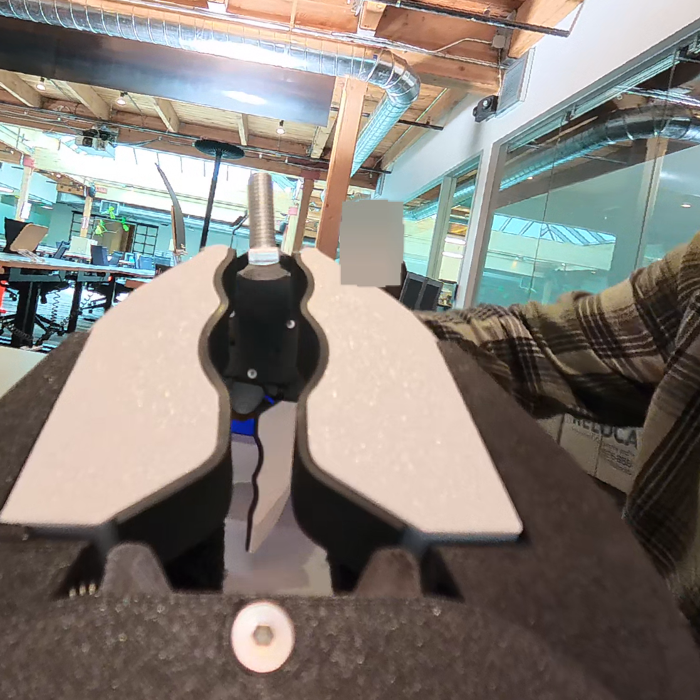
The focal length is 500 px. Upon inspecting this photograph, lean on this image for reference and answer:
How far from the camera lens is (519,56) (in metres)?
3.98

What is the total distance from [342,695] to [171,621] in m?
0.02

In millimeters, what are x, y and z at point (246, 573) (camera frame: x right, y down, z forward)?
(-66, 132, 318)

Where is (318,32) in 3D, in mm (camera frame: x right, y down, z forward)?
(-247, -2384, 3512)

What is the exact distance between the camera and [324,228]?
4.41m

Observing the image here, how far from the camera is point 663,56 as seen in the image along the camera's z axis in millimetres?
2685

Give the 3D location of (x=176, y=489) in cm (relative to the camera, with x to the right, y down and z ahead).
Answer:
(-2.4, 1.8, 6.7)

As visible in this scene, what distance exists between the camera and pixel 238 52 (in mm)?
3531

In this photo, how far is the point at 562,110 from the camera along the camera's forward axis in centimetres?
345.8

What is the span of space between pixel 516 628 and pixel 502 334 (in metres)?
0.50

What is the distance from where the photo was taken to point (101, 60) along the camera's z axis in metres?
3.77

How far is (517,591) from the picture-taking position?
0.07m

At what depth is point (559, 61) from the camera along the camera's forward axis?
3.48m

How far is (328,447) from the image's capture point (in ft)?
0.25
